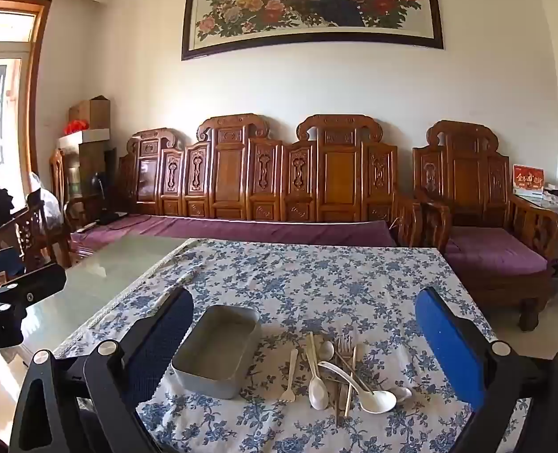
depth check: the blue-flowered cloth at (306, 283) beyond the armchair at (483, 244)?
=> No
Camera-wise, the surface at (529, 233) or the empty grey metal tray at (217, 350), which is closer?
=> The empty grey metal tray at (217, 350) is the nearer one.
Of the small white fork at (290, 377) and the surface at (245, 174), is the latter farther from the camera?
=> Yes
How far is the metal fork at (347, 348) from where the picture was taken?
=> Somewhere near 50.1 centimeters.
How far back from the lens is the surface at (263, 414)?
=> About 36.6 centimeters.
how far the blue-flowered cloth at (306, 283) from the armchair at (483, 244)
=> It's about 99.4 centimeters.
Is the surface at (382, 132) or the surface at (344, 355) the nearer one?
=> The nearer one is the surface at (344, 355).
